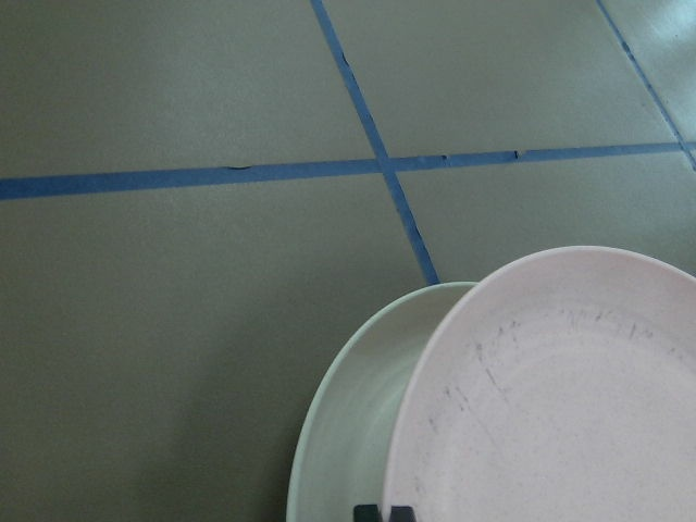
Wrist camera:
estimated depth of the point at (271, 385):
9.1 inches
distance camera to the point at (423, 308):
10.0 inches
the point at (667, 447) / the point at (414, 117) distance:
9.5 inches
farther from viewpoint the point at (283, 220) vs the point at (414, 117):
The point at (414, 117)
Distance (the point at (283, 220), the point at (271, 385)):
3.5 inches
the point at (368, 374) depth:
9.3 inches
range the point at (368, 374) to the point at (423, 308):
1.8 inches
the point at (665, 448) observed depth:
8.9 inches
